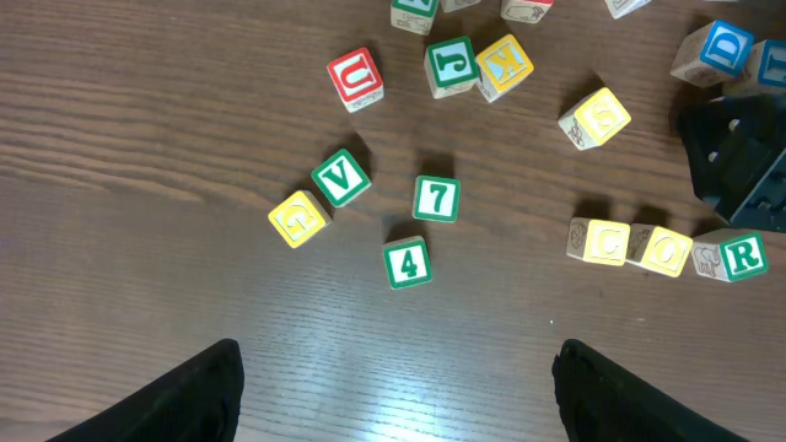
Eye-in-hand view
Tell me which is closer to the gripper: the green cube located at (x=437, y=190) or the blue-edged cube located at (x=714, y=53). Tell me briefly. The green cube, it's closer.
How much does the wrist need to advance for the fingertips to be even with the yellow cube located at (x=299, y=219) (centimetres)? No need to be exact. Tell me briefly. The yellow cube located at (x=299, y=219) is 18 cm ahead.
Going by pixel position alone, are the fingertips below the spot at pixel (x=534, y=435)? No.
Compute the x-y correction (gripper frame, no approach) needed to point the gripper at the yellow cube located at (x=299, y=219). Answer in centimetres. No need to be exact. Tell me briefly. Move 7 cm to the left and 5 cm down.
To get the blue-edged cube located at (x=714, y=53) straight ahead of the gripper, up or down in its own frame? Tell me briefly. It's up in the gripper's frame.
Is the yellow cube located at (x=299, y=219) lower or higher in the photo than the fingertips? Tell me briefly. The yellow cube located at (x=299, y=219) is higher in the photo.
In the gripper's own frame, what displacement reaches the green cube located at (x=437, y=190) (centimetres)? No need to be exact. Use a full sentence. You'd move 3 cm to the right, 3 cm down and 19 cm forward.
